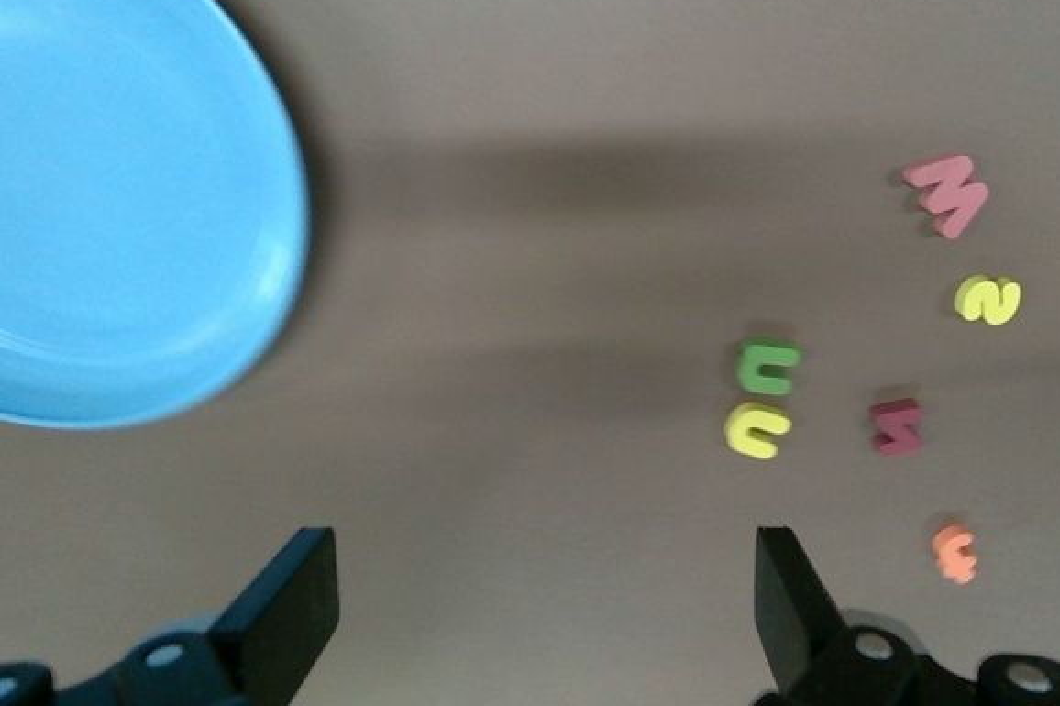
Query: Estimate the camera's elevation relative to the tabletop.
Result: About 27.9 cm
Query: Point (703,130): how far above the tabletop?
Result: About 0.0 cm
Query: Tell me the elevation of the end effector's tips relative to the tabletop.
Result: About 14.5 cm
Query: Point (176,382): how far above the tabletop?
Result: About 2.0 cm
